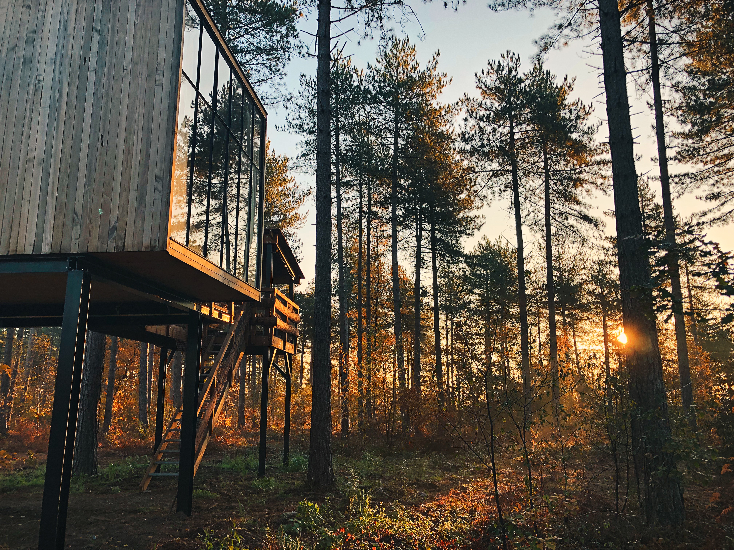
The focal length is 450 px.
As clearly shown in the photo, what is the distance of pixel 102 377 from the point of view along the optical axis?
10352 millimetres

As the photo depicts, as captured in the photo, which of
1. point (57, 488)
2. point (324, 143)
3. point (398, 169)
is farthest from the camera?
point (398, 169)

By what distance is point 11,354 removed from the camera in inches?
763

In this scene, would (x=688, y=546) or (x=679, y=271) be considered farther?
(x=688, y=546)

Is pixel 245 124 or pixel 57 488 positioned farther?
pixel 245 124

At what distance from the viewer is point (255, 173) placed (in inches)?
336

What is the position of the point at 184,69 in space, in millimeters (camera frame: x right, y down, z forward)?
(-2177, -2457, 5320)

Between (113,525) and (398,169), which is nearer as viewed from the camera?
(113,525)

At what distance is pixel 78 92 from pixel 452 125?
1679cm

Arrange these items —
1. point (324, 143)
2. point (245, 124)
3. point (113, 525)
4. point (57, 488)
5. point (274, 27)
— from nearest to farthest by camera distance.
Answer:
point (57, 488), point (113, 525), point (245, 124), point (324, 143), point (274, 27)

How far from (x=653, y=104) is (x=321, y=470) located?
14.3m

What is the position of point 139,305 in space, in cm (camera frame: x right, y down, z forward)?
(-367, 49, 720)

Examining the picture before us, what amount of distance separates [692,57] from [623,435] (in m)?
10.4

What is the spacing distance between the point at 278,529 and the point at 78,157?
207 inches

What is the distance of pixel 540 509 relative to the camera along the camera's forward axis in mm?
5961

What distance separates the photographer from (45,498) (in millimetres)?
4129

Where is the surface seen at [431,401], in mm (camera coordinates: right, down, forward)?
(2234, 4409, 15484)

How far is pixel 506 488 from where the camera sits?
30.0 feet

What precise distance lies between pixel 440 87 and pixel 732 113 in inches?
414

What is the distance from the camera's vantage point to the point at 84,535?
226 inches

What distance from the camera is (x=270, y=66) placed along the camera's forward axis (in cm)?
1388

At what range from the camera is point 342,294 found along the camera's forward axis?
19531mm

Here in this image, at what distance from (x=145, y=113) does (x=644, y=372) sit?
24.3 feet
